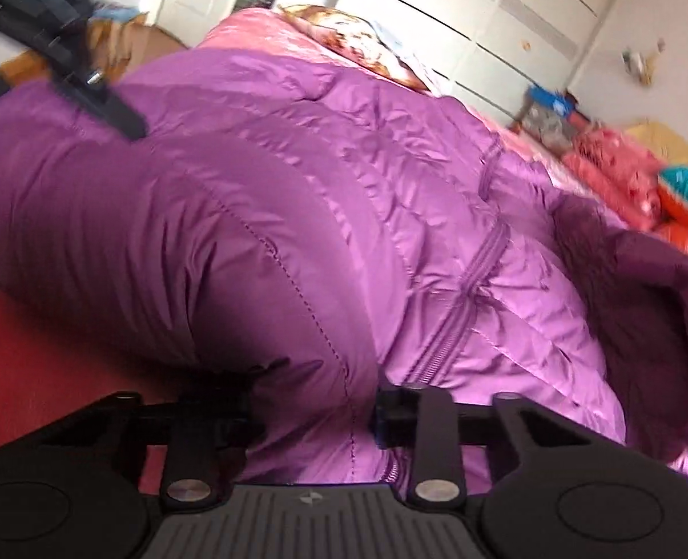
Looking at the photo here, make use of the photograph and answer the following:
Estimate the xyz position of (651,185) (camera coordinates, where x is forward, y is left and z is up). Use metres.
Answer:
(1.214, -1.121, 0.340)

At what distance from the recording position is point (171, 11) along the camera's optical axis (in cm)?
205.6

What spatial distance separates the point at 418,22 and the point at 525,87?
856mm

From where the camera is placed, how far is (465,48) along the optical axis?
2.175 metres

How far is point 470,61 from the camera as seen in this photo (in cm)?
223.9

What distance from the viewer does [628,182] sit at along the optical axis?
4.304 ft

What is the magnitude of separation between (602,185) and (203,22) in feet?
7.151

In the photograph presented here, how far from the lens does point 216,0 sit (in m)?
1.869

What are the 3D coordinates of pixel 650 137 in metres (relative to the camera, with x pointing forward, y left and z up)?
(1.650, -1.570, 0.720)

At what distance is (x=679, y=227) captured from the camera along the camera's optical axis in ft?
3.610

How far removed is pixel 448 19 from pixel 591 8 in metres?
1.072

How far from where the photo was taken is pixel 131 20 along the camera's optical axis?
4.529ft

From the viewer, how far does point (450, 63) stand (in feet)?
7.310
